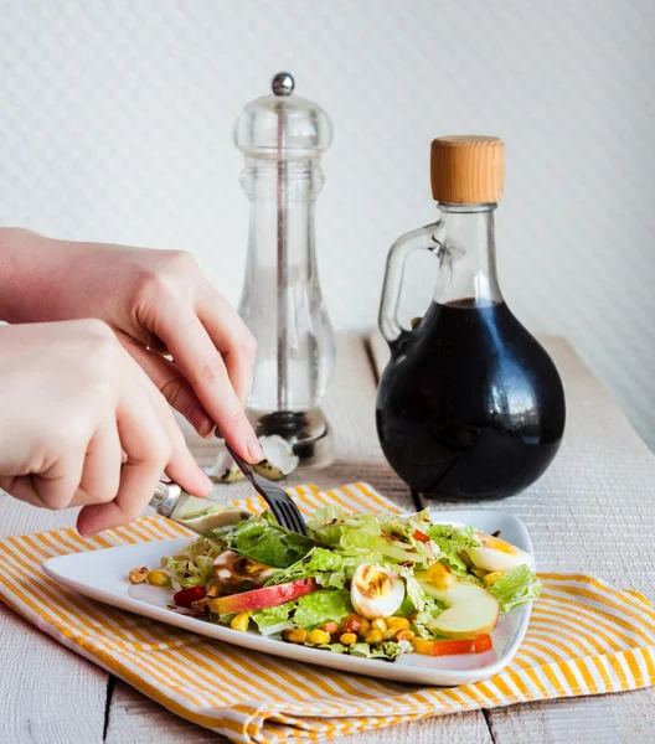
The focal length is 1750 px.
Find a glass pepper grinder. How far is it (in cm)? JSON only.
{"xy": [287, 269], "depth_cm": 115.5}
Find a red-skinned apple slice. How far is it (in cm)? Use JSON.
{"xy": [262, 598], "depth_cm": 82.8}
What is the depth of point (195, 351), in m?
0.901
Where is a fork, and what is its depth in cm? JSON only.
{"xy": [273, 497], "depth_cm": 90.8}
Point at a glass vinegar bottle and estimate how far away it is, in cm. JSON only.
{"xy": [465, 350], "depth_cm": 102.2}
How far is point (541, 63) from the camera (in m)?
1.506
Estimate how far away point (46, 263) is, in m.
0.955
